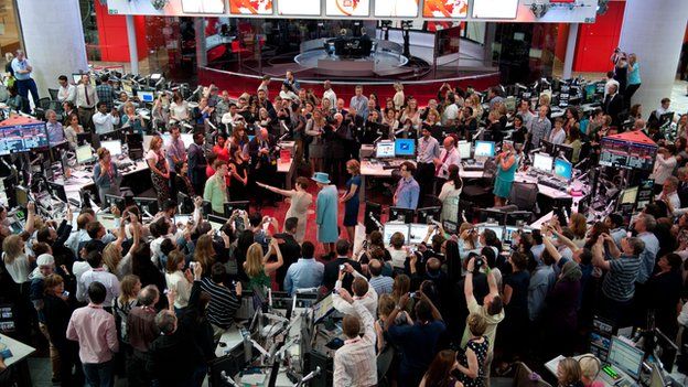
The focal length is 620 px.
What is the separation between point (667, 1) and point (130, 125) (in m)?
12.1

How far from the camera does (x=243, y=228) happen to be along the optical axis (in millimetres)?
7805

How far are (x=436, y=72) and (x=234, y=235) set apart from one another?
13.7m

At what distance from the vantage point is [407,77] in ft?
65.8

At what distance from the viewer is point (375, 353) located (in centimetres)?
530

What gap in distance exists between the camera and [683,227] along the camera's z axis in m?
7.43

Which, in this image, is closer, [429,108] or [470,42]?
[429,108]

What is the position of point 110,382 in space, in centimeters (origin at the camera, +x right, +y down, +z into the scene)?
(-225, 182, 602)

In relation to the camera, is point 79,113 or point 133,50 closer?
point 79,113

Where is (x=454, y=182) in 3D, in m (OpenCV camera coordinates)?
(1.58, -0.16, 8.88)

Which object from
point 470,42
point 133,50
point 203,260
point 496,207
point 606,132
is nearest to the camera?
point 203,260

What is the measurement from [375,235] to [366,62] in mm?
13843

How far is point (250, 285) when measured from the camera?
6488 millimetres

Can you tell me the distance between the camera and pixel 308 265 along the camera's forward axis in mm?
6512

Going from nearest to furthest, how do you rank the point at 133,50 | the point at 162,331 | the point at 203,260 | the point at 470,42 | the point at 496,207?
1. the point at 162,331
2. the point at 203,260
3. the point at 496,207
4. the point at 133,50
5. the point at 470,42

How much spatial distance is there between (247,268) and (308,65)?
16.0 meters

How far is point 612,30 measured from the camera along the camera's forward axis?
22.5m

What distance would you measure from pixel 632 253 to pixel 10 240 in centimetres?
654

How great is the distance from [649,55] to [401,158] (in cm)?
762

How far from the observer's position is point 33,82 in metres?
15.8

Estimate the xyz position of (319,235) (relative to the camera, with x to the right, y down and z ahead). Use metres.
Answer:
(-0.36, 0.61, 9.02)

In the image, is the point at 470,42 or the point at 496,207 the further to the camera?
the point at 470,42

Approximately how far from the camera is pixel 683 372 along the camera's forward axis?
5629 mm
